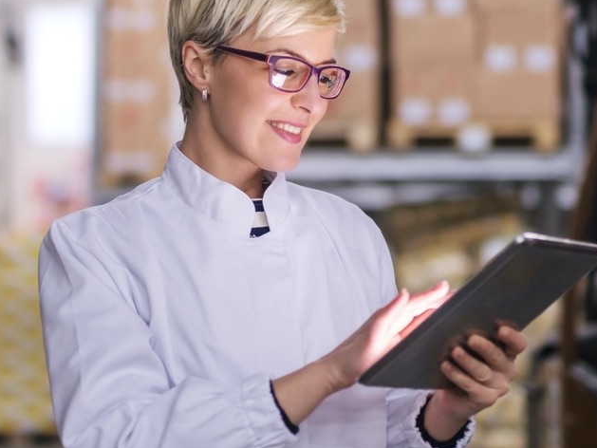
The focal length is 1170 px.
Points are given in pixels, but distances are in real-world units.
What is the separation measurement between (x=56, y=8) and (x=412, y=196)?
37.6 ft

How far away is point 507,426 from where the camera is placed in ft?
20.3

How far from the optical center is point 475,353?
1.40 m

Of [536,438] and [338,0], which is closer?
[338,0]

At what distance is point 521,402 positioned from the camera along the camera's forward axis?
6209 mm

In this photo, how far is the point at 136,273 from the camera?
58.4 inches

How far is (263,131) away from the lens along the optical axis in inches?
57.7

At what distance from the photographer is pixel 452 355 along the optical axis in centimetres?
139

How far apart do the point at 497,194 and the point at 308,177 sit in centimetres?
135

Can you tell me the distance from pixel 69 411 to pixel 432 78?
16.9ft

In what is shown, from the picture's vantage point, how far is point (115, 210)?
155 cm

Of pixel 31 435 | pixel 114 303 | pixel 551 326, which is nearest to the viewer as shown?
pixel 114 303

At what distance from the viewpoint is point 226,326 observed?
147cm

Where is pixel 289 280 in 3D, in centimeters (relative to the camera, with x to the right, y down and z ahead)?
(-1, 7, 150)

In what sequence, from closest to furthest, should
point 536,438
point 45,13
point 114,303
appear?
point 114,303
point 536,438
point 45,13

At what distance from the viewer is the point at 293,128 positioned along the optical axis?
4.83ft

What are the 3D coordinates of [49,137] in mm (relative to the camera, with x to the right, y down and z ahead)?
(-4068, -1421, 19075)

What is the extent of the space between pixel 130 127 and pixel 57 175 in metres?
12.9

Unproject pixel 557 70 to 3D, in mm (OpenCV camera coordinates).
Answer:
(1395, -826, 6399)

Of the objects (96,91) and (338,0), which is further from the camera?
(96,91)

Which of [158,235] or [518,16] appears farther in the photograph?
[518,16]

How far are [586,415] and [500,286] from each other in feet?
9.56

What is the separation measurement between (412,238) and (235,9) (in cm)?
557
